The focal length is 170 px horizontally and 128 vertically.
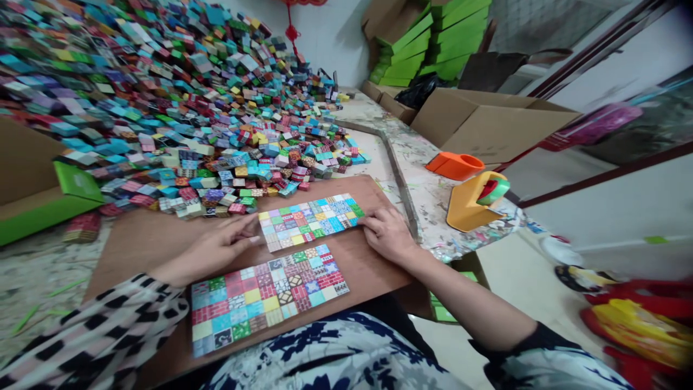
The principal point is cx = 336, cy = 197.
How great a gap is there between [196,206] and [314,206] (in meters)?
0.209

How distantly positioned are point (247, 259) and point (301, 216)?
12.7cm

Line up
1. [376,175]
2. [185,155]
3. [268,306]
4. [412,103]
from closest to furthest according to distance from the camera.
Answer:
1. [268,306]
2. [185,155]
3. [376,175]
4. [412,103]

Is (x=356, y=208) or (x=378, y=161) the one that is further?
(x=378, y=161)

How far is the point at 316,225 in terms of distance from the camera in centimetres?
33.4

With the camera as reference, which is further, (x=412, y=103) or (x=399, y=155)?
(x=412, y=103)

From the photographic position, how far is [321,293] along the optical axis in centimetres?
25.9

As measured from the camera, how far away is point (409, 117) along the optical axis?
0.797 metres

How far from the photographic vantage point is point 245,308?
23.3 centimetres

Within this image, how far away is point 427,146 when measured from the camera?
0.672 meters

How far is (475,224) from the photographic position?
0.384 metres

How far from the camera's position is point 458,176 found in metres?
0.532

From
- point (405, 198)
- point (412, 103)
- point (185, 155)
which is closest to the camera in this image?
point (185, 155)

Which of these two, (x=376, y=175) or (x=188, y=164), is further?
(x=376, y=175)

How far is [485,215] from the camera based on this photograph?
0.366 m

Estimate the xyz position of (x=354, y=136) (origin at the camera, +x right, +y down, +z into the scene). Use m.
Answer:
(0.066, -0.298, 0.639)

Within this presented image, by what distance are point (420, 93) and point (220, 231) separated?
3.136 feet

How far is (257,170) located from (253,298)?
27.6 cm

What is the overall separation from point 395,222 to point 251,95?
2.228 feet

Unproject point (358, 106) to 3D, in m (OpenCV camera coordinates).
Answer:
(0.104, -0.575, 0.825)

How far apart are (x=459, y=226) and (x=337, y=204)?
295 millimetres

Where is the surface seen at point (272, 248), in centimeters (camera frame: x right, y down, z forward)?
(-10.9, 11.4, 29.2)

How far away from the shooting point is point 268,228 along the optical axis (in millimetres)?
314
